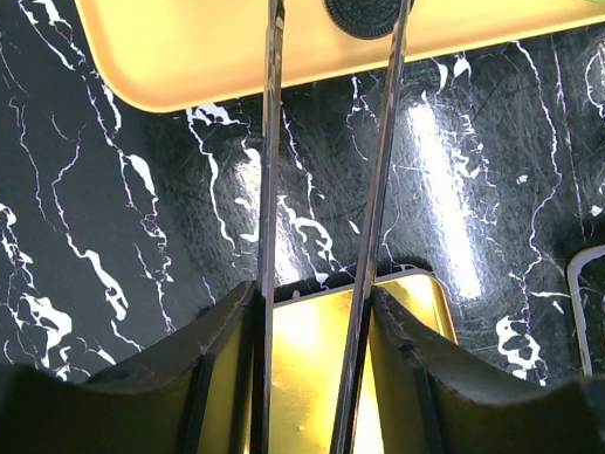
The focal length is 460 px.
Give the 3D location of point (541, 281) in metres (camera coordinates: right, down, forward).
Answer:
(0.150, 0.034, 0.278)

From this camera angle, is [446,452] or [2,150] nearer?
[446,452]

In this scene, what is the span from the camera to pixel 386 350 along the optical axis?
11.4 cm

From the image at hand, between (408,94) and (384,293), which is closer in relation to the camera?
(384,293)

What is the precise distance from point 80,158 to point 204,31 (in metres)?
0.11

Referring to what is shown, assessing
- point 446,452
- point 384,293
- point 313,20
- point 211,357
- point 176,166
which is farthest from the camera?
point 176,166

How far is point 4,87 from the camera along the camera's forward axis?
0.28 metres

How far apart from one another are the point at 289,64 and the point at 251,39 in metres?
0.03

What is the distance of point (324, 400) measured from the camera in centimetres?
31.9

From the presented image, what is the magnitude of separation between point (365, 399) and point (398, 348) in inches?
9.31

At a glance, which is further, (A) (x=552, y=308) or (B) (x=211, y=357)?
(A) (x=552, y=308)

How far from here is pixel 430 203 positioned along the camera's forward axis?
27.1 cm

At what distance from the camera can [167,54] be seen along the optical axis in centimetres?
25.8

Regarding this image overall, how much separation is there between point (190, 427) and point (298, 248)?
217 mm

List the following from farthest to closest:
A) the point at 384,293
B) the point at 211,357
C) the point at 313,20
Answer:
the point at 313,20 → the point at 384,293 → the point at 211,357

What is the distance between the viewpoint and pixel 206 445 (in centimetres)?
8.1

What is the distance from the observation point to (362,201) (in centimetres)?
27.5

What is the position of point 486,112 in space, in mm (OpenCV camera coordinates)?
(103, -64, 252)

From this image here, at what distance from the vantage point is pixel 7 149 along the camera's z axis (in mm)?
287

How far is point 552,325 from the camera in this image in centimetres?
28.6

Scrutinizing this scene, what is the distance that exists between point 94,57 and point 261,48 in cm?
9.0

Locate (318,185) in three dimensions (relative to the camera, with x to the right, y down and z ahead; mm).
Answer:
(10, -25, 274)

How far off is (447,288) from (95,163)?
23.3 cm
